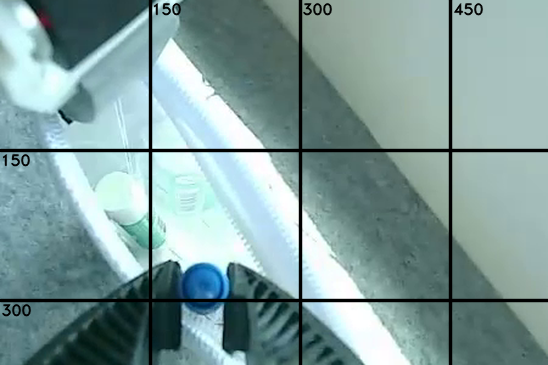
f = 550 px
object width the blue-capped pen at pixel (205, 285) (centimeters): 1.1
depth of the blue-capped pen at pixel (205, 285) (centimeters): 12.7
